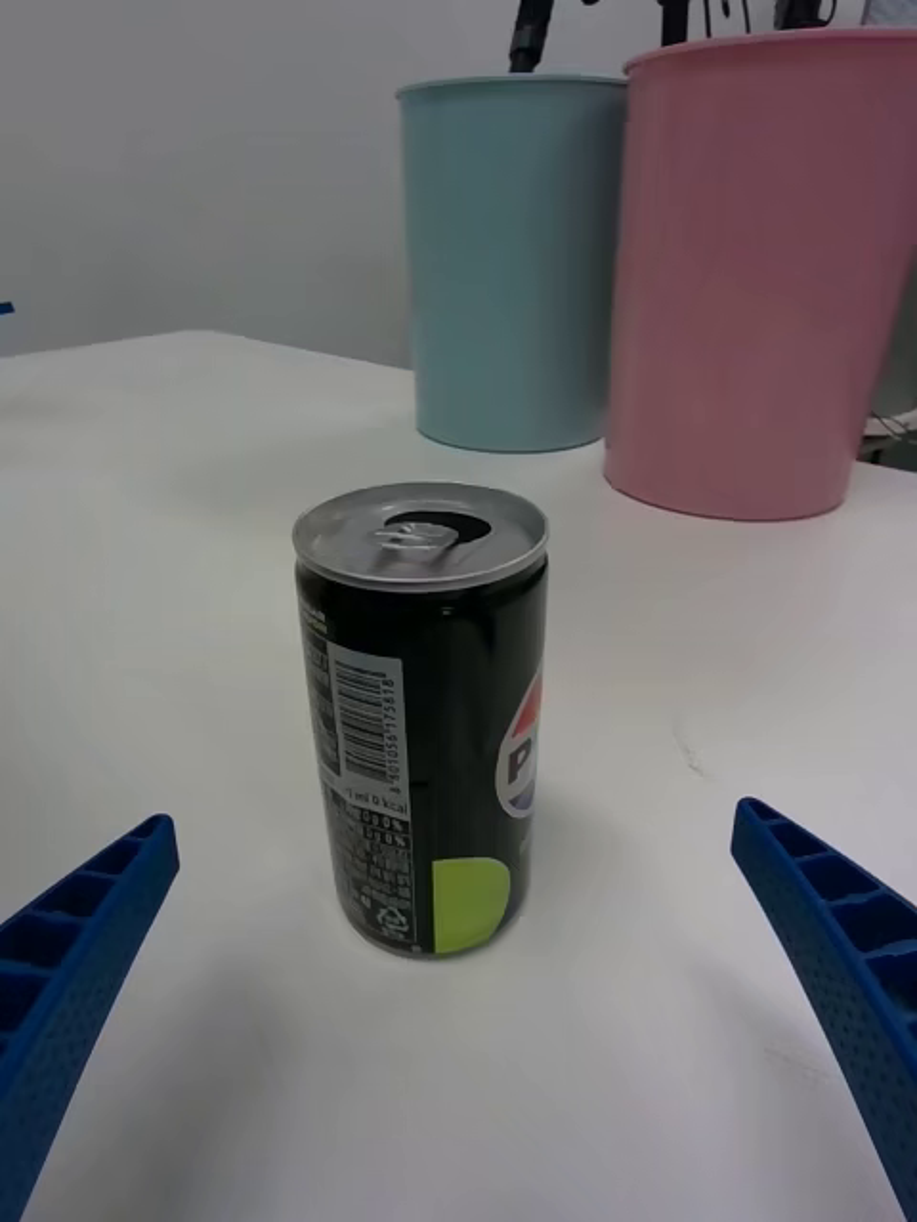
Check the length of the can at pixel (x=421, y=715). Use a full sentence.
The actual length of the can at pixel (x=421, y=715) is close to 0.113 metres.
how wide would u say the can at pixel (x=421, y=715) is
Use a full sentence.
The real width of the can at pixel (x=421, y=715) is roughly 0.050 metres.
